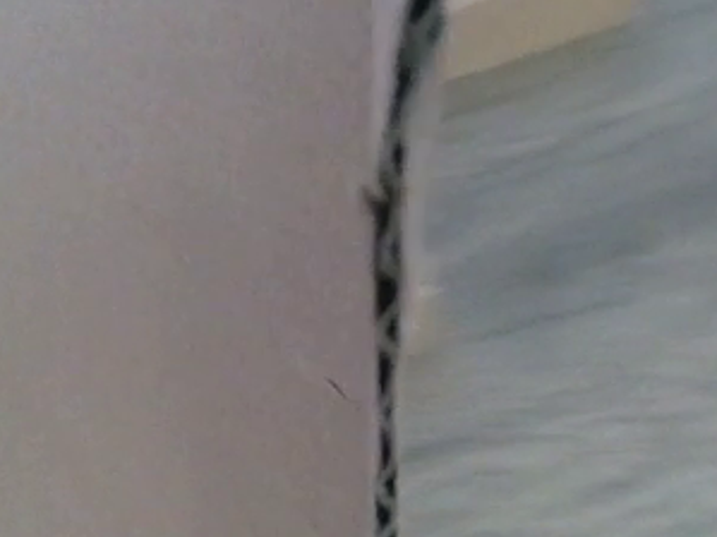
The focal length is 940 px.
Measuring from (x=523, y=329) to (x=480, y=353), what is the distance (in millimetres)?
25

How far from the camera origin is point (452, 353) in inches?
18.05

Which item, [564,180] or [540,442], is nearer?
[540,442]

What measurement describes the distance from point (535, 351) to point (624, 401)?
0.158ft

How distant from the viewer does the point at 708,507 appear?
412mm

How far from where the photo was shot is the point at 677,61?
1.751ft

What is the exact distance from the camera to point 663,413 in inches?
17.14

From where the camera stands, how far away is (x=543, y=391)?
44.6 cm

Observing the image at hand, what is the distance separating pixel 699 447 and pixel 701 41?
243 mm

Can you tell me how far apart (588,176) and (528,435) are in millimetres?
149

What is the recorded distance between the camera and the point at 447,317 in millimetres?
468

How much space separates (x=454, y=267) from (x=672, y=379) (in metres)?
0.120

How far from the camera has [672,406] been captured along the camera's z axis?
436 millimetres

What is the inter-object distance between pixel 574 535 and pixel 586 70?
0.866ft

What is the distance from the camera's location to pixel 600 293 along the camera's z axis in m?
0.468

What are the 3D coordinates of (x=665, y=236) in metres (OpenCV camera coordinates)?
(0.157, -0.016, 0.481)

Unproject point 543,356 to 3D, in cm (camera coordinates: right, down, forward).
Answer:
(9.0, 4.3, 45.4)

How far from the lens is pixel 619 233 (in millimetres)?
484

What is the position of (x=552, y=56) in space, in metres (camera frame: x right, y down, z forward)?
(0.111, -0.120, 0.543)
